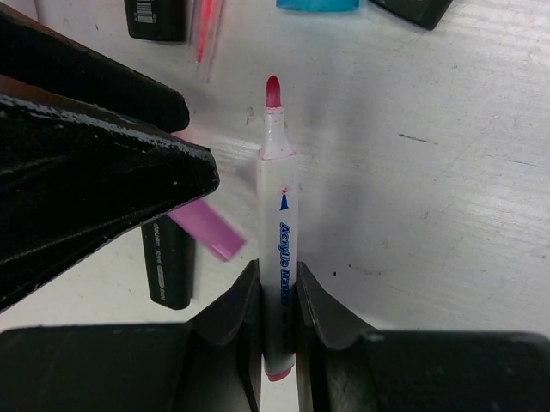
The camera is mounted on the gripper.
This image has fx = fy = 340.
Looking through the camera, point (250, 239) is about 16 centimeters away.
Point (308, 236) is at a depth of 15 centimeters.
Comparing how far point (440, 20) and point (426, 235) are from the camera, the nearer is point (440, 20).
The distance from the camera to point (354, 166) is 13 centimeters.
The estimated depth of point (513, 120) from the camera is 11 centimeters.
Point (251, 14) sits 12 centimeters from the camera.
